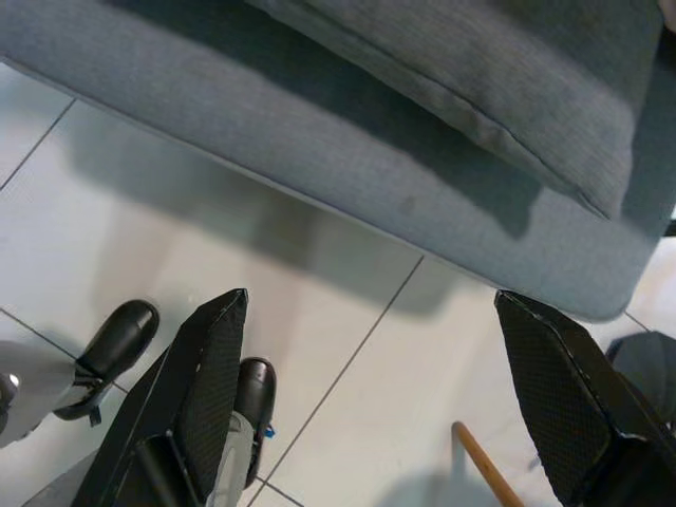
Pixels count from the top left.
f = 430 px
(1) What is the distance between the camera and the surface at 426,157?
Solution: 30.7 centimetres.
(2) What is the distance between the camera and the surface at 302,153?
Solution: 30.4 centimetres.
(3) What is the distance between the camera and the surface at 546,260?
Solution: 33.3 centimetres.
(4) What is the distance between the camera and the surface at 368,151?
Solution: 30.2 centimetres.
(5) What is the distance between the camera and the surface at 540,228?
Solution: 32.7 centimetres.
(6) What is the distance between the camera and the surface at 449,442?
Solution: 70.5 centimetres.
